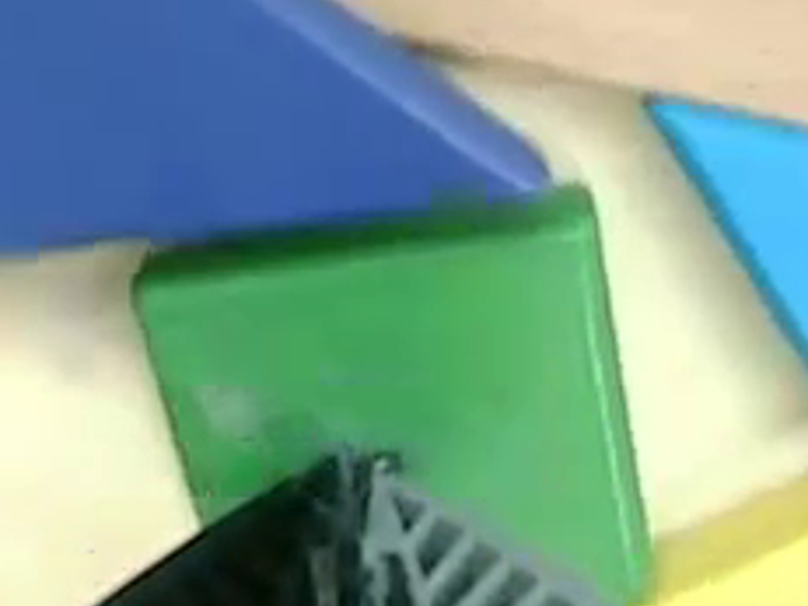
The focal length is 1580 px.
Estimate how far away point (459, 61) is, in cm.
11.4
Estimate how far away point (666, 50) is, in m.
0.109
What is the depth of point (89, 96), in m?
0.105
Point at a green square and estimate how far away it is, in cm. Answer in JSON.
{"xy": [435, 341], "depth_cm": 11.8}
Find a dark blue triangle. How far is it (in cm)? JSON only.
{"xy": [15, 47], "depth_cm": 10.4}
